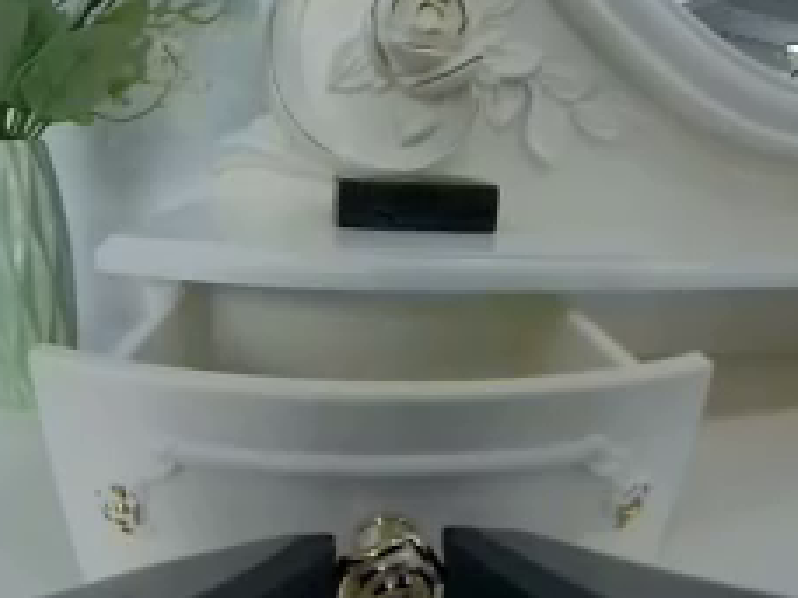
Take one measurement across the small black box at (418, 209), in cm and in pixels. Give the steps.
True size ≈ 6.4 cm
Edge pixels: (334, 209), (498, 209)
Size in pixels = 498 - 334 = 164 px
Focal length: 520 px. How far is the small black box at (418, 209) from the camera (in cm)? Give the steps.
Distance = focal length · true size / size in pixels = 520 · 6.4 / 164 = 20.3 cm
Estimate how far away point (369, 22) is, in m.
0.258
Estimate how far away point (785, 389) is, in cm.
27.4
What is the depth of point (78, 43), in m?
0.186
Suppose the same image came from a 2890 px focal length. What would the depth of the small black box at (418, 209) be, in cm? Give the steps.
Distance = focal length · true size / size in pixels = 2890 · 6.4 / 164 = 112.8 cm
